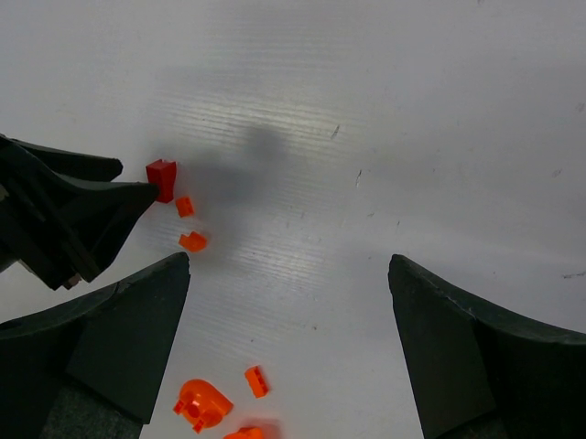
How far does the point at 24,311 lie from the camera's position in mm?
392

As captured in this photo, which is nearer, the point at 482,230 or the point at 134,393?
the point at 134,393

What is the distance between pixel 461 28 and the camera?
225 millimetres

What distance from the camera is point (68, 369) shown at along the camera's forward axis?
0.241 feet

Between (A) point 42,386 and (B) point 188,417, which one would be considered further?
(B) point 188,417

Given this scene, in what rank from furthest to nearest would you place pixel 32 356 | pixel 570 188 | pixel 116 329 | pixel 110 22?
pixel 110 22
pixel 570 188
pixel 116 329
pixel 32 356

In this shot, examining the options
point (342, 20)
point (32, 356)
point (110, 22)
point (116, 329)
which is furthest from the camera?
point (110, 22)

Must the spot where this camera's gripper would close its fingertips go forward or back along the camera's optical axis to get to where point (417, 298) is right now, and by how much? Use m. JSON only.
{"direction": "back", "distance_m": 0.038}

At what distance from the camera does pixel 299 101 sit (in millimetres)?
264

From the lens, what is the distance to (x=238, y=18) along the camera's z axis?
27.2 cm

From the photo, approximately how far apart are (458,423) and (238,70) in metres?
0.27

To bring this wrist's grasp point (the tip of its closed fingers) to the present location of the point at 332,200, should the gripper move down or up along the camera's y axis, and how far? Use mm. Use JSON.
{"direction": "up", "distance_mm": 31}

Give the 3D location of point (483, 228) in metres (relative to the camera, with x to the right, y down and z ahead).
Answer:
(0.121, 0.007, 0.235)

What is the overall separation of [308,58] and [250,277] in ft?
0.57

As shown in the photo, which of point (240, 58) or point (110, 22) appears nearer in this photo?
point (240, 58)

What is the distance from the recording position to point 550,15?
20.9 cm

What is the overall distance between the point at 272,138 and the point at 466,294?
20.5 centimetres

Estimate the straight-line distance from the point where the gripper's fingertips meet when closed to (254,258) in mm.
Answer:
147

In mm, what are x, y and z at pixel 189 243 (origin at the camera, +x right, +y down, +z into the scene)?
(-92, 22, 296)

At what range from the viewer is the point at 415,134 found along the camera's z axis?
241mm

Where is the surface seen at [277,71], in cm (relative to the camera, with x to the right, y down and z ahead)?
(-1.7, -10.9, 26.7)

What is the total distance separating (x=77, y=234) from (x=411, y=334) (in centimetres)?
20.7

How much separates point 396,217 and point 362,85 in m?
0.10

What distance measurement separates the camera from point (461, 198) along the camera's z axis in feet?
0.78

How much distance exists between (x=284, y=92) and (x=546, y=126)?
17.3 cm

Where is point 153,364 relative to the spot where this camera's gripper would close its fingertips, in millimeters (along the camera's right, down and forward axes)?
(-42, 29, -34)

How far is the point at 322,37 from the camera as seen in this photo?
25.3 cm
